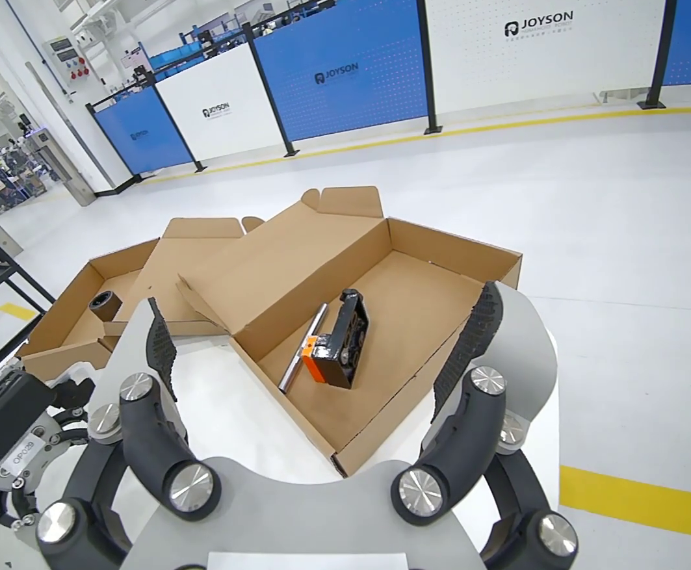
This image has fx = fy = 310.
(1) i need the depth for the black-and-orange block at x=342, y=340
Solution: Approx. 1.2 feet
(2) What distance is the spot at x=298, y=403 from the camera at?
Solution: Approx. 1.3 feet
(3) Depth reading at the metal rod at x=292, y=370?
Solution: Approx. 1.4 feet
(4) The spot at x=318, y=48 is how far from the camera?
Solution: Approx. 7.8 feet
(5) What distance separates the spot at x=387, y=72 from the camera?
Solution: Approx. 7.8 feet
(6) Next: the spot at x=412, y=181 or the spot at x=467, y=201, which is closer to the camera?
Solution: The spot at x=467, y=201
